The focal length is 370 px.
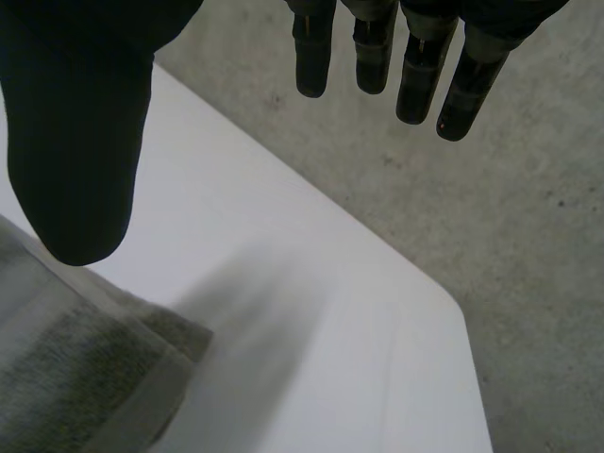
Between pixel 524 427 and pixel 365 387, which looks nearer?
pixel 365 387

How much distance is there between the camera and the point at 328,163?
0.608 metres

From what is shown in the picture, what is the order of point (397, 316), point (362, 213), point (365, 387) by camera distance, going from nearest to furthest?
1. point (365, 387)
2. point (397, 316)
3. point (362, 213)

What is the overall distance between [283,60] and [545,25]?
0.355 m

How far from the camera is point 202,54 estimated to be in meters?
0.609

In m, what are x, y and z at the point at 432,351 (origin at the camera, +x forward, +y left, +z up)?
(0.428, -0.155, -0.148)

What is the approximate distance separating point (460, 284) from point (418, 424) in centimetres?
34.4

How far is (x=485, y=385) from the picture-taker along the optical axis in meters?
0.656

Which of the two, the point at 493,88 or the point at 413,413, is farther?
the point at 493,88

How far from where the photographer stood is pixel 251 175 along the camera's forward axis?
51.4 cm

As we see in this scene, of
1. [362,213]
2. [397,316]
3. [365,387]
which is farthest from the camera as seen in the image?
[362,213]

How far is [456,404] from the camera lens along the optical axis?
0.376 metres

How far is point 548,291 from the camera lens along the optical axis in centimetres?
57.4

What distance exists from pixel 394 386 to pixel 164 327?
214 mm

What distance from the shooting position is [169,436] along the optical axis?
0.194 m

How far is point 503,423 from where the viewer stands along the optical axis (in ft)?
2.199

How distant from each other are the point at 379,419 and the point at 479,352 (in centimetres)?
43.2

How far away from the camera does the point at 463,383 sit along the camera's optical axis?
16.48 inches

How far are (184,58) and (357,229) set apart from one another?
0.404 meters

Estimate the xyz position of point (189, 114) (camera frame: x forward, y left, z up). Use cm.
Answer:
(54.7, 16.1, 16.0)

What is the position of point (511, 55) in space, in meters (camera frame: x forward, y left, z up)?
(0.489, -0.283, 0.224)

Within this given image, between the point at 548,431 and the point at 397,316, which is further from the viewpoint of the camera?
the point at 548,431

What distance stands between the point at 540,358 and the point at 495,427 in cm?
17.0
